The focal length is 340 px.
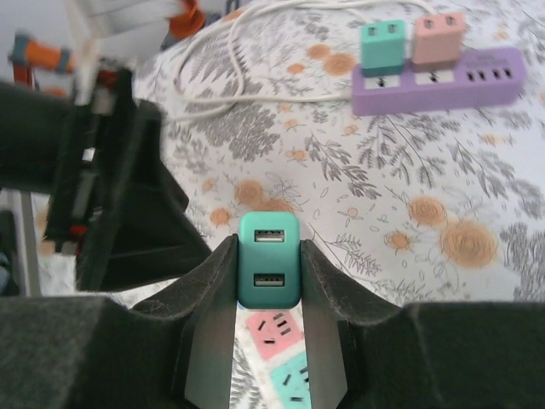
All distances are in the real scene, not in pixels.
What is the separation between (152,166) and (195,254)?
0.240ft

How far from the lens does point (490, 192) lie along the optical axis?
291 mm

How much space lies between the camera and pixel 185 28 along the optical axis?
0.590 m

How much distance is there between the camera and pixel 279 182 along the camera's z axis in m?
0.352

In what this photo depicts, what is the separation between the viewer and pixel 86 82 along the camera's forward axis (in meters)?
0.151

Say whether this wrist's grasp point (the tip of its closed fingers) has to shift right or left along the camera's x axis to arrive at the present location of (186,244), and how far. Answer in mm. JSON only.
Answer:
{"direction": "left", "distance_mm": 52}

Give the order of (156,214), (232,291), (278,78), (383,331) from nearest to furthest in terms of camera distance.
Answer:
(383,331), (232,291), (156,214), (278,78)

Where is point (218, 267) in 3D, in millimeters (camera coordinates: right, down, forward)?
(-18, 20, 106)

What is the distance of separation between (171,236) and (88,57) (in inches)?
3.95

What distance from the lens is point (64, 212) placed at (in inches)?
6.81

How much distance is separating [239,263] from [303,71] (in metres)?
0.354

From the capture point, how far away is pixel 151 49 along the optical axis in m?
0.591

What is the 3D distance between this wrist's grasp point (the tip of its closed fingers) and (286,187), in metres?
0.201

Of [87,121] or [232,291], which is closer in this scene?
[232,291]

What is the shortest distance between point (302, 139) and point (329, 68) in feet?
0.372

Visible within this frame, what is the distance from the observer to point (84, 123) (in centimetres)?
15.8

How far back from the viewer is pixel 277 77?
1.422 ft

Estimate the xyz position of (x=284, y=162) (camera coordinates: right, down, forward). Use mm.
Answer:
(12, -44, 363)

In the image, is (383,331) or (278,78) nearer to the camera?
(383,331)

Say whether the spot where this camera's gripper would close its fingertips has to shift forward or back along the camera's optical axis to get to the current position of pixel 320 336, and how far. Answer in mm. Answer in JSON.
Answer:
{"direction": "back", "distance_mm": 71}

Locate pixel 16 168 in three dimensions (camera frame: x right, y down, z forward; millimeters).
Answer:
(-128, -17, 165)

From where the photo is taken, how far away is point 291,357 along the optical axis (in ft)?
0.782

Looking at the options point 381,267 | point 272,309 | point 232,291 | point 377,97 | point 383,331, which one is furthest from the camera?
point 377,97

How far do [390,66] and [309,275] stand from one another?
0.983 feet

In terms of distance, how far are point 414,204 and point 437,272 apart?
65 mm

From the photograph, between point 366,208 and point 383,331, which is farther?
point 366,208

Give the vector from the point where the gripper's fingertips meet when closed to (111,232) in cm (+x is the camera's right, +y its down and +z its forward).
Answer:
(-7.8, -0.5, 1.5)
